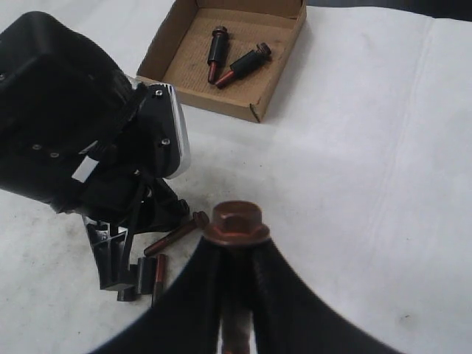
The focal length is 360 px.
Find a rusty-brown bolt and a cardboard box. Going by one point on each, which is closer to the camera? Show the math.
Rusty-brown bolt: pixel (200, 220), depth ~ 36.0 cm
Cardboard box: pixel (175, 58), depth ~ 46.4 cm
Compare the depths: 36.0 < 46.4
Answer: rusty-brown bolt
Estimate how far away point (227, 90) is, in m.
0.423
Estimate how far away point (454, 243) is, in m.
0.302
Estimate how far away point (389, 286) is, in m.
0.303
